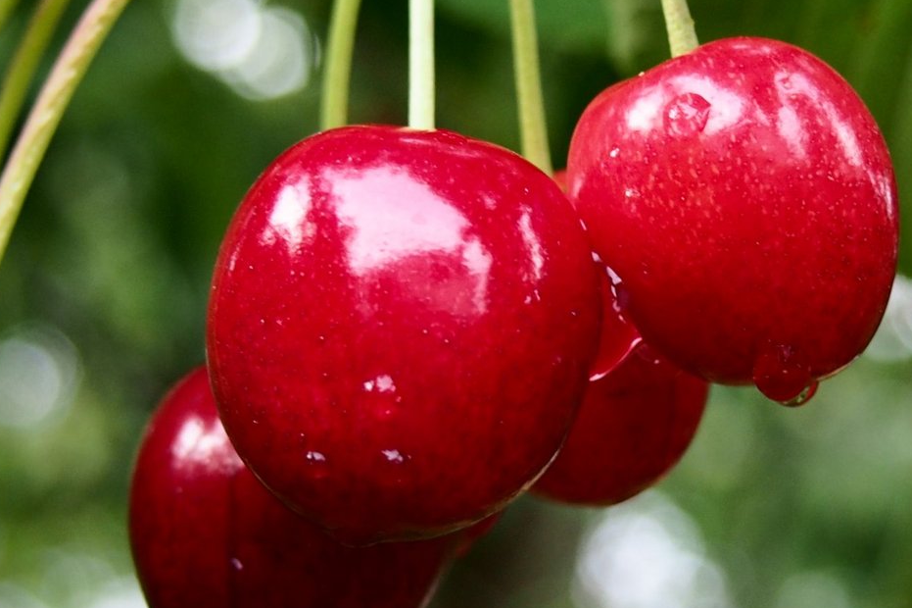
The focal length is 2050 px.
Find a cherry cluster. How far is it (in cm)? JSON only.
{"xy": [492, 348], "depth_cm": 11.3}
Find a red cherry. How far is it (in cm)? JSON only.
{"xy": [400, 330], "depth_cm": 11.3}
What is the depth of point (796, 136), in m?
0.12
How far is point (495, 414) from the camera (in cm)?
11.4
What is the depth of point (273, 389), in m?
0.11
